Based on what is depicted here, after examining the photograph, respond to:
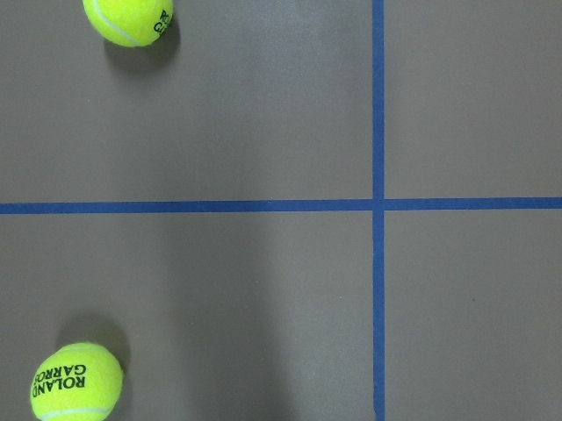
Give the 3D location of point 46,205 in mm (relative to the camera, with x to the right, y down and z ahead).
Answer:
(-214, -3, 369)

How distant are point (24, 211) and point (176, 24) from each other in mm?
219

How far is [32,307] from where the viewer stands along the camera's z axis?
37.2 cm

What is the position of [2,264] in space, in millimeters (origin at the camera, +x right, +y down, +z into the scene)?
(-258, 51, 372)

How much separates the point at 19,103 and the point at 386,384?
0.42m

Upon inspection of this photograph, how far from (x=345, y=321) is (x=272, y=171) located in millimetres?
148

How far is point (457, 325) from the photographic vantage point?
35.5 centimetres

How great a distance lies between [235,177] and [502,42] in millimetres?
258

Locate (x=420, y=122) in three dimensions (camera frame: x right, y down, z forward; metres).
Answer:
(0.120, -0.075, 0.351)

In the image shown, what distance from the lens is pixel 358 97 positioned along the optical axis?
35.3 centimetres

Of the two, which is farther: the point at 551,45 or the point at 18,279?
the point at 18,279

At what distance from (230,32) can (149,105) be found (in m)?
0.10

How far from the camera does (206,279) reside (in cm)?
36.4

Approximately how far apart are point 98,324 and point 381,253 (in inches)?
10.38

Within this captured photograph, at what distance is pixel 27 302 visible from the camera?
37.2 centimetres

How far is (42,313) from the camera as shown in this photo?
372 millimetres

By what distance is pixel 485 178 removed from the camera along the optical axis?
35.0 cm

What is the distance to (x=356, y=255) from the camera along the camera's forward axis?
35.7cm

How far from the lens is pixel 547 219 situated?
0.35 m
